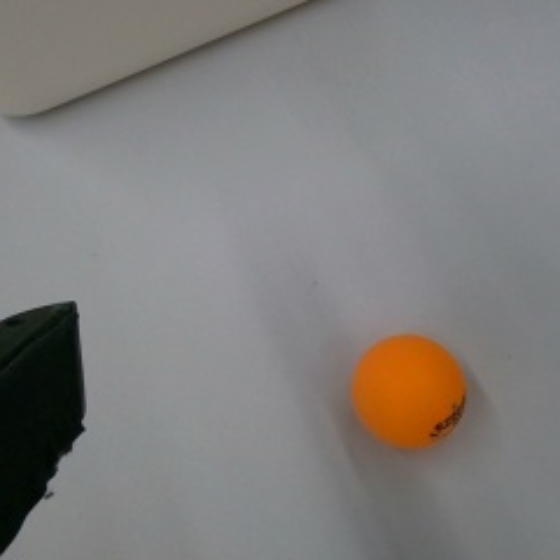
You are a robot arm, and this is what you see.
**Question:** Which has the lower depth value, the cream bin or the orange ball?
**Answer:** The orange ball.

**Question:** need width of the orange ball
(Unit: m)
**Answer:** 0.039 meters.

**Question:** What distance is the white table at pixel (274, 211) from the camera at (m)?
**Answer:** 0.240 meters.

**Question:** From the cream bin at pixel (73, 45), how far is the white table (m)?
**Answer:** 0.123 meters.

